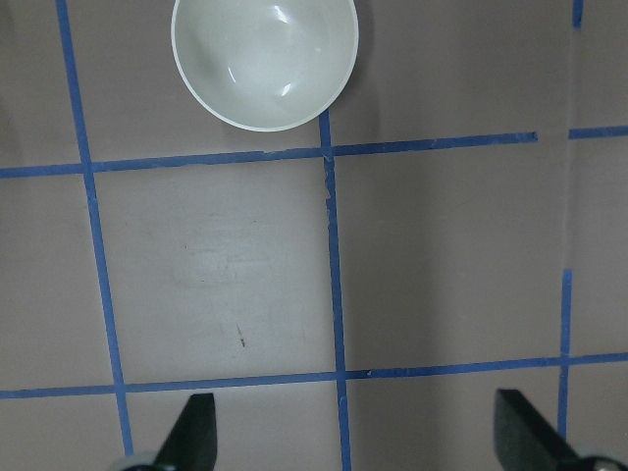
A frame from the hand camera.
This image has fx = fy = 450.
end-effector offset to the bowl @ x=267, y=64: 6 cm left / 19 cm up / 29 cm forward
